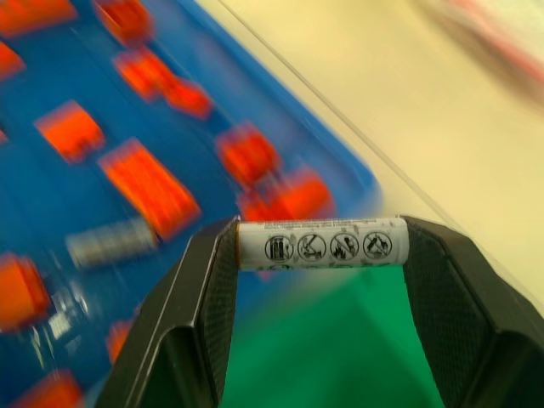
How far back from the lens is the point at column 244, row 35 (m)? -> 0.322 meters
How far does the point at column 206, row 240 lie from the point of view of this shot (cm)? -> 8.0 centimeters
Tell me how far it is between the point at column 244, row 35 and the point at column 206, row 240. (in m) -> 0.297 meters
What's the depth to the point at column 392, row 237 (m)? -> 0.090 meters
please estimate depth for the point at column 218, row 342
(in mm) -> 69 millimeters
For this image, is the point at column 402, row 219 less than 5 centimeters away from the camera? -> no
